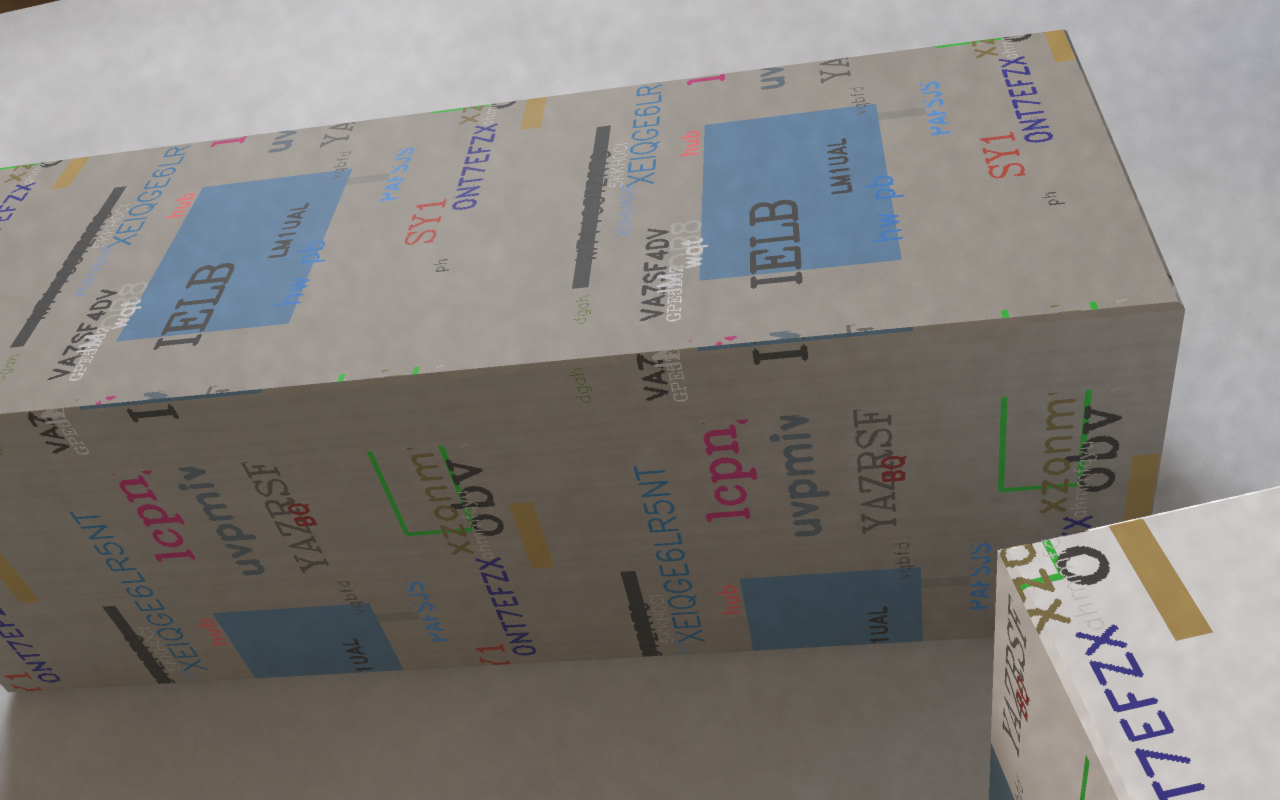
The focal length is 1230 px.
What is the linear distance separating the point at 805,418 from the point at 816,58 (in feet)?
0.73

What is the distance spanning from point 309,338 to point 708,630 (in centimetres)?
8.4

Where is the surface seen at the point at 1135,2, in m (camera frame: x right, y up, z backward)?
(0.147, 0.118, -0.364)

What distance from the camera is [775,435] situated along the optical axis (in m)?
0.18

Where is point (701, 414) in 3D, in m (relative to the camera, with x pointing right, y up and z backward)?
(0.009, -0.002, -0.180)

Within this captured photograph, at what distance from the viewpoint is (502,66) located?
0.41 metres

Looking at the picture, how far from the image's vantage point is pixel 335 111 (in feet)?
1.32

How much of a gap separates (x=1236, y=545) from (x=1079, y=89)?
0.10 meters

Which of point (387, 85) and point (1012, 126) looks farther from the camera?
point (387, 85)

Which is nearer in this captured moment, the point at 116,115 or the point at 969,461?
the point at 969,461

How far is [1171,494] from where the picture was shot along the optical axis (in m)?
0.23

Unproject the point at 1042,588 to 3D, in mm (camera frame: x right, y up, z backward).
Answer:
(41, -19, -124)

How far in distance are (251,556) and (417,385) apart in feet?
0.17

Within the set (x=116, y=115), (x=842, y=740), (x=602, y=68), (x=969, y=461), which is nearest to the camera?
(x=969, y=461)

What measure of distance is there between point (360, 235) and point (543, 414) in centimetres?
5.2

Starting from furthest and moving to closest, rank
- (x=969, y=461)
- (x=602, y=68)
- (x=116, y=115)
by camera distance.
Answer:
(x=116, y=115) > (x=602, y=68) > (x=969, y=461)

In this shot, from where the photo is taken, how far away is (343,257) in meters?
0.20

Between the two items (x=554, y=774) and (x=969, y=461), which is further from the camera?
(x=554, y=774)

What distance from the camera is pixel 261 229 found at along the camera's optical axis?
0.707 ft

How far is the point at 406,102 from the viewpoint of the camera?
398 millimetres

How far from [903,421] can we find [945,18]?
238mm

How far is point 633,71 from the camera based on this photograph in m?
0.39

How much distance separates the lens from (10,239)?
0.750 ft
